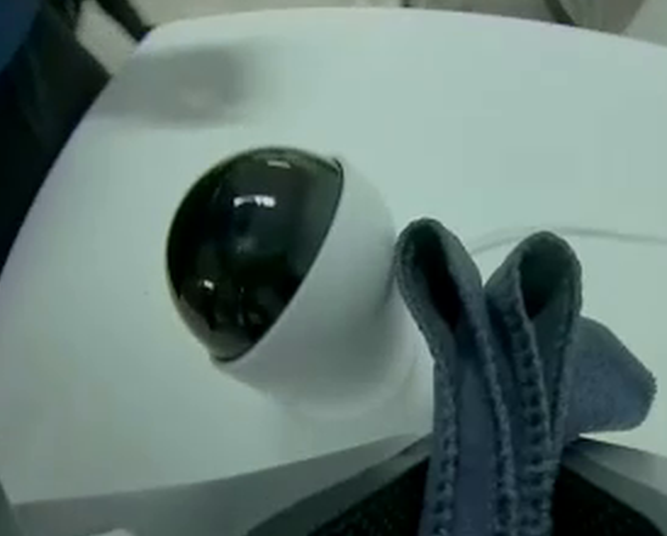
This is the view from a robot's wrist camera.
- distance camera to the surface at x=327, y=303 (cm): 9.9
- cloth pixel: x=488, y=371
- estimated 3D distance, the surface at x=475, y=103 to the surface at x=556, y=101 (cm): 7.2
